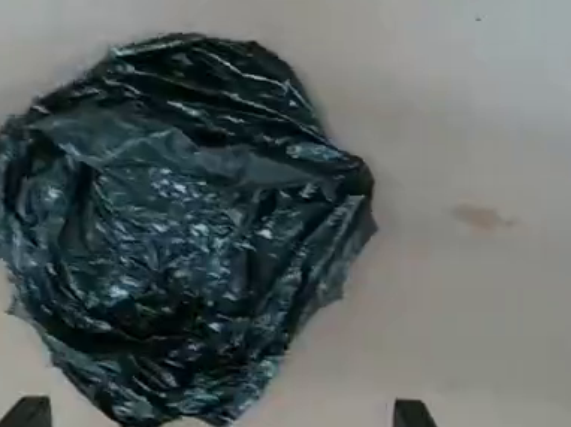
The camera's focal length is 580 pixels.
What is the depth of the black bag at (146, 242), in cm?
54.3
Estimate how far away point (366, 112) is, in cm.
55.3
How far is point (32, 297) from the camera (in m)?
0.56
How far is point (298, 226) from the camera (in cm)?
57.1
